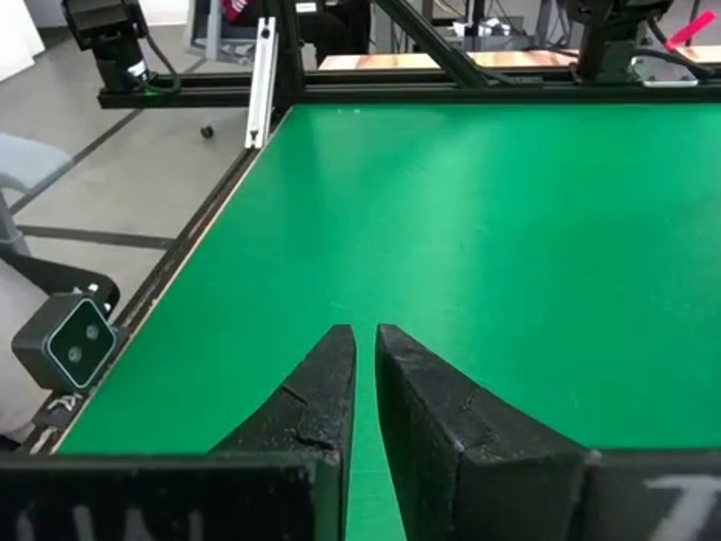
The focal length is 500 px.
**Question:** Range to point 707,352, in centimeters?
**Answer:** 30.0

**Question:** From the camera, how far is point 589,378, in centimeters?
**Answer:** 29.0

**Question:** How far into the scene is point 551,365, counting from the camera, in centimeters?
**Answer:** 29.9

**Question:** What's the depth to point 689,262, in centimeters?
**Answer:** 35.9

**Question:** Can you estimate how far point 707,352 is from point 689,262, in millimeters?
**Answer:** 83

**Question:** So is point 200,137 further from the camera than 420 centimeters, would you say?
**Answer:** No

